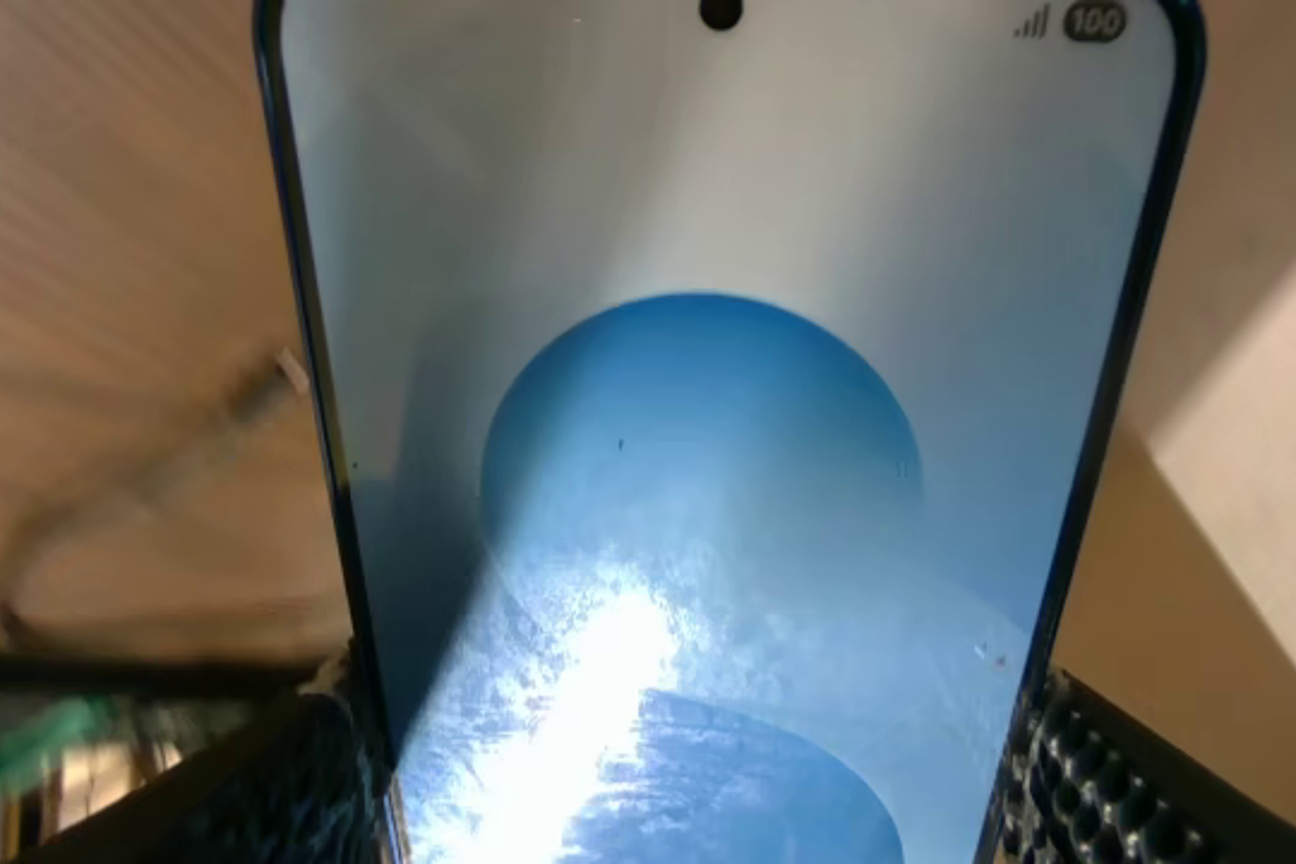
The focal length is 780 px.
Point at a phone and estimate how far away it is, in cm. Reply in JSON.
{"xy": [726, 243], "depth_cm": 6.9}
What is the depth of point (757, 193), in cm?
6.7
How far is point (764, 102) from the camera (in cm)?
6.4
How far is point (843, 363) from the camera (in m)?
0.07
